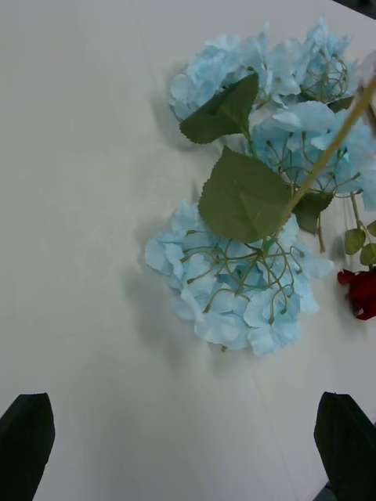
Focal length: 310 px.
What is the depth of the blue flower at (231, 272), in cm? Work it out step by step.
True span ≈ 17.2 cm
Endpoints: (147, 244), (314, 300)
Span in pixels = √((314 - 147)² + (300 - 244)²) = 176 px
Distance = focal length · true span / span in pixels = 310 · 17.2 / 176 = 30.3 cm
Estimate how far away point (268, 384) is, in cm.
31.3
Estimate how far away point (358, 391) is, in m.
0.388
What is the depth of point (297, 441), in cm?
31.6
